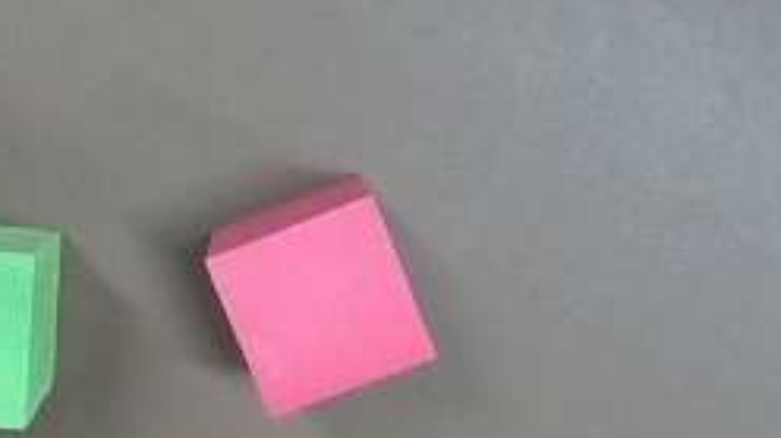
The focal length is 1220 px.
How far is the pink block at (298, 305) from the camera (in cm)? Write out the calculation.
True size ~ 5.7 cm
Edge pixels: (238, 330), (399, 265)
Size in pixels = sqrt((399 - 238)**2 + (330 - 265)**2) = 174 px
Distance from the camera = focal length * true size / size in pixels = 1220 * 5.7 / 174 = 40.0 cm
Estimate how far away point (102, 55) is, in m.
0.458
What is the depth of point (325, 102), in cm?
45.6
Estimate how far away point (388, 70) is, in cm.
45.4
